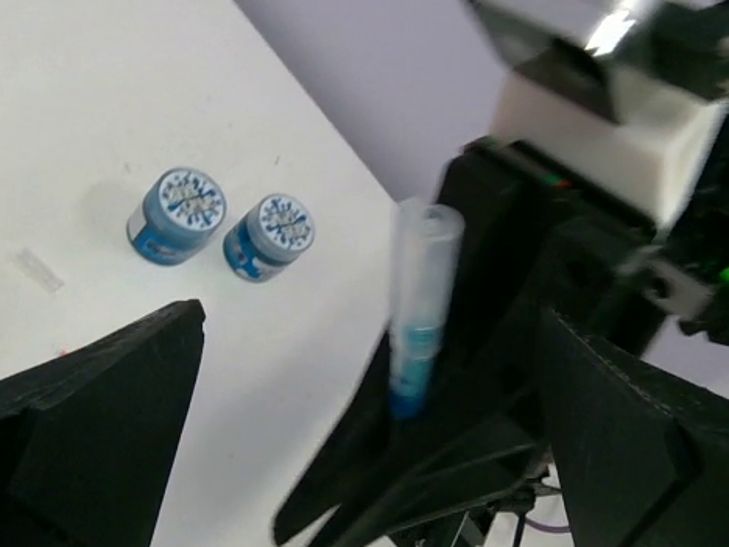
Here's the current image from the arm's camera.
Query: From this vantage point, how far off is the surface at (x=581, y=413)?
Result: 111 mm or so.
Query: Guess how far the surface at (x=91, y=218) is from the lens.
Result: Estimated at 541 mm.
Query: I'd like to know the distance between the surface at (x=447, y=405) and the surface at (x=581, y=413).
Result: Looks like 61 mm.
Query: what depth is the surface at (x=447, y=405) at
Result: Roughly 168 mm from the viewpoint.
Query: I'd like the distance from the camera to the surface at (x=533, y=271).
Result: Approximately 159 mm.
Query: I need to know which of the surface at (x=622, y=80) and the surface at (x=52, y=102) is farther from the camera.
Result: The surface at (x=52, y=102).
Query: How far away from the viewer does the surface at (x=167, y=119) sit?
Result: 638 mm from the camera.
Query: how far away is the surface at (x=167, y=119) from the surface at (x=533, y=271)
Result: About 563 mm apart.
